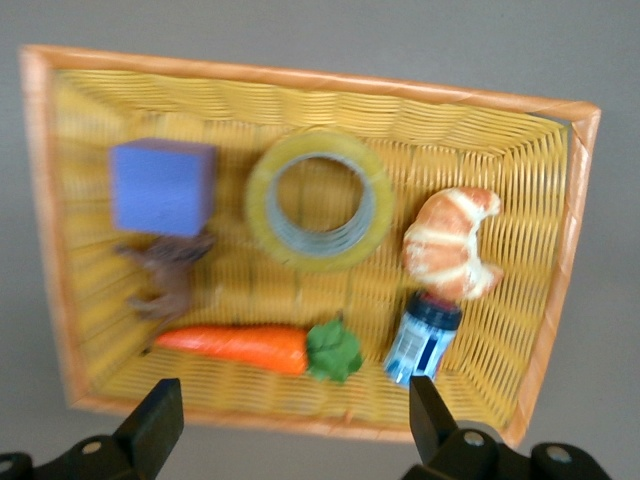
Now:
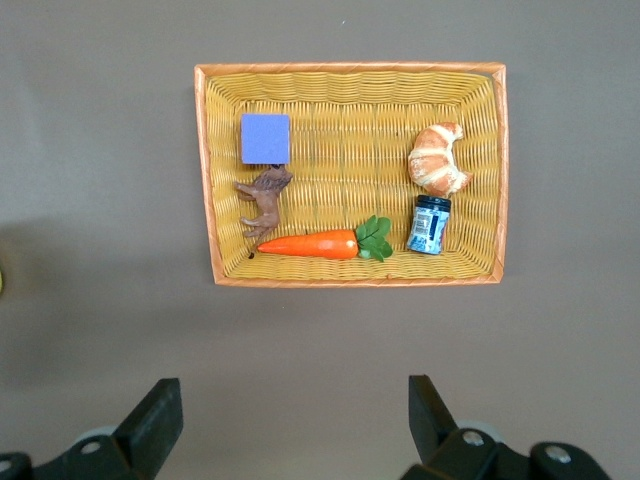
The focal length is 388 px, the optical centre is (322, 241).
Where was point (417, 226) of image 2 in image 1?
[403, 344]
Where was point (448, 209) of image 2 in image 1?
[456, 323]
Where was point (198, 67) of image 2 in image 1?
[33, 50]
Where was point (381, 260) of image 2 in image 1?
[341, 380]
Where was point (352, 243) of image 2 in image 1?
[299, 355]
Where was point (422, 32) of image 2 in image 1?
[459, 22]
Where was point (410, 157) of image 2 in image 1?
[408, 237]
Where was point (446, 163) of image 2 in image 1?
[464, 259]
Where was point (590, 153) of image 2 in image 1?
out of view
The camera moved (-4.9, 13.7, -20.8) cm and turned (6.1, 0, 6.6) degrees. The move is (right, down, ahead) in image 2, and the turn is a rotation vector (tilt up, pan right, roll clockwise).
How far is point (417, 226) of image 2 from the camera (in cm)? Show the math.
In image 1: (403, 344)
Lens distortion: small
With the camera's turn undone = (403, 344) rotated by (-6.1, 0, -6.6) degrees = (420, 379)
Parallax in y = 379 - 226 = 153 px
Pixels from centre = 379 - 241 = 138 px
Depth = (focal length * move down - pixels from centre * move ahead) / parallax = (388 * 13.7 - 138 * (-20.8)) / 153 = (5315.6 - (-2870.4)) / 153 = 8186 / 153 = 53.5 cm
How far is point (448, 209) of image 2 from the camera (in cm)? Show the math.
In image 1: (456, 323)
Lens distortion: small
With the camera's turn undone = (456, 323) rotated by (-6.1, 0, -6.6) degrees = (471, 351)
Parallax in y = 351 - 209 = 142 px
Pixels from centre = 351 - 241 = 110 px
Depth = (focal length * move down - pixels from centre * move ahead) / parallax = (388 * 13.7 - 110 * (-20.8)) / 142 = (5315.6 - (-2288)) / 142 = 7603.6 / 142 = 53.5 cm
